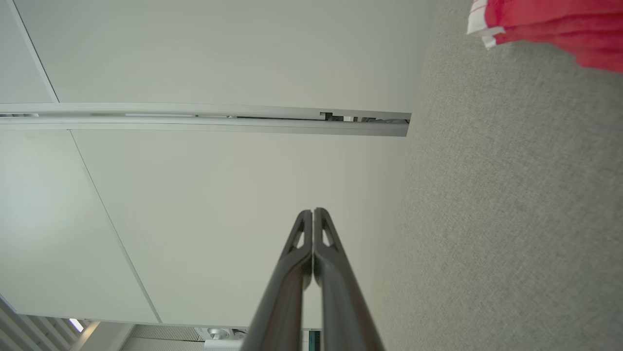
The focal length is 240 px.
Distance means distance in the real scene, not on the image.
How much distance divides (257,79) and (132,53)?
1.082 feet

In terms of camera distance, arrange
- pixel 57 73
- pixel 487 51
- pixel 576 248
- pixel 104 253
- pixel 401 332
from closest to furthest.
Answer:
1. pixel 576 248
2. pixel 487 51
3. pixel 401 332
4. pixel 57 73
5. pixel 104 253

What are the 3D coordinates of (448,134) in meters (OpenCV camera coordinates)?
(0.138, -0.059, 0.238)

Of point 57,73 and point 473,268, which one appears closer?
point 473,268

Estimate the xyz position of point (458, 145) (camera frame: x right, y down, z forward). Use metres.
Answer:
(0.138, -0.045, 0.222)

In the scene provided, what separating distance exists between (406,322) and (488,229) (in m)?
0.186

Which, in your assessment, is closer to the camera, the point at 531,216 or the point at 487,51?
the point at 531,216

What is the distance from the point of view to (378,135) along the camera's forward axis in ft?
2.271

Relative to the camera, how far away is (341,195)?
0.771 metres

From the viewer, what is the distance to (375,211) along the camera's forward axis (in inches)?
31.14

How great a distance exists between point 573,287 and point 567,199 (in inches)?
1.82

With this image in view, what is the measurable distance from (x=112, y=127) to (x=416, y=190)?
2.741 ft

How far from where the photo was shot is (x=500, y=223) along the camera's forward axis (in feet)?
0.546

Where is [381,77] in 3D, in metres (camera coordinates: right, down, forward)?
(0.186, -0.301, 0.625)

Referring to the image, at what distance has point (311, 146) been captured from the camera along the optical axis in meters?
0.709

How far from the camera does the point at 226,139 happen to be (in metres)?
0.706

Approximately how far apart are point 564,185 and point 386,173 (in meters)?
0.623

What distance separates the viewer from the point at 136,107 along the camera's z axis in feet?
2.208

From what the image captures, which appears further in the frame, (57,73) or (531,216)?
(57,73)

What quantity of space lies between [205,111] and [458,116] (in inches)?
25.54

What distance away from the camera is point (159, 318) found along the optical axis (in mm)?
1046

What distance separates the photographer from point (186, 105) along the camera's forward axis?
0.669m

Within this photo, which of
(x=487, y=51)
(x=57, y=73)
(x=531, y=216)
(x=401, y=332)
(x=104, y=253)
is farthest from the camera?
(x=104, y=253)
